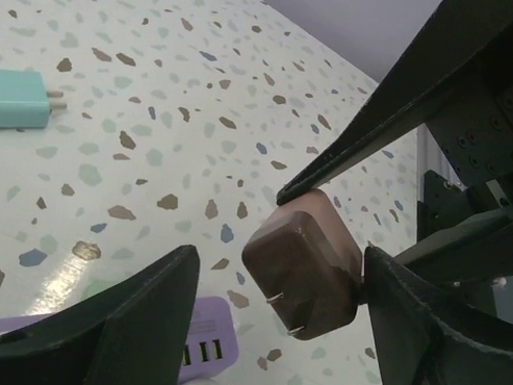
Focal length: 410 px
Query: Suppose the image is cut down the middle and the two halves trade places. Would the light blue block near (11,98) then sit in the right-hand half?
Result: yes
Query: If the items were numbered upward starting from the bottom of the picture, which of the purple power strip or the light blue block near (11,98) gets the larger number?
Result: the light blue block
Query: Is the purple power strip the wrong answer to 'which is more to the left in this image, the purple power strip or the light blue block near (11,98)?'
Result: yes
Query: Would you agree or disagree that, from the camera's view, the purple power strip is not on the gripper's left?
Result: disagree
